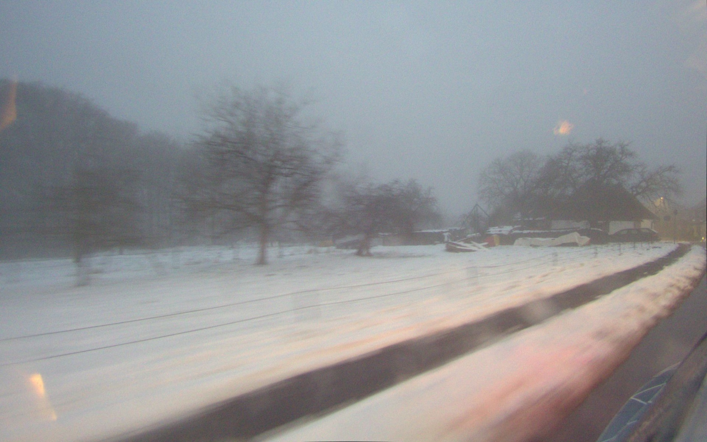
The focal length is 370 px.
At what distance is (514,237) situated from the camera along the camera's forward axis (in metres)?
37.0

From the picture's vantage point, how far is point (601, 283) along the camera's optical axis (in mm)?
7956

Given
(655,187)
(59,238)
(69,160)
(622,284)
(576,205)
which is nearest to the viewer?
(622,284)

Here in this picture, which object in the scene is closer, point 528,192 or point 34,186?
point 34,186

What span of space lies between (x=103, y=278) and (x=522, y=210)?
124 ft

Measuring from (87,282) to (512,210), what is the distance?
43.0 m

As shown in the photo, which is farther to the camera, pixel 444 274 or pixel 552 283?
pixel 444 274

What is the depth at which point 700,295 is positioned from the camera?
7.30 metres

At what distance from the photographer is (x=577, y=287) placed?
759 cm

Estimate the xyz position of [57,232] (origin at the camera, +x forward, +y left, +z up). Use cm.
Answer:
(1205, 959, -49)

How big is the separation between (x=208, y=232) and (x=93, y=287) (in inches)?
195

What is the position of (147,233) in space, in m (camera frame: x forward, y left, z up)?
(12.85, 7.07, -0.56)

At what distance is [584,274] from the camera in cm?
868

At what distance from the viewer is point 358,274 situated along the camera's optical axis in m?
11.7

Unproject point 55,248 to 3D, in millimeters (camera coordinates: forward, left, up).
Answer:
(11643, 9354, -981)

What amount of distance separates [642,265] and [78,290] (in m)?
17.1

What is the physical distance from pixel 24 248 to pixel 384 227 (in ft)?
67.0

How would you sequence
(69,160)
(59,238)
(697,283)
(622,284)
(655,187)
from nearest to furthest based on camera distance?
(622,284)
(697,283)
(59,238)
(69,160)
(655,187)

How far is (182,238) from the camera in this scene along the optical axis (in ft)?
54.7

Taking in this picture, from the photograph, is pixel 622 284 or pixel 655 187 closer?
pixel 622 284

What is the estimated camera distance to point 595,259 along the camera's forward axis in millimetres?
11613

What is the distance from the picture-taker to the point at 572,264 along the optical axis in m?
10.4

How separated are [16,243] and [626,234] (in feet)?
141
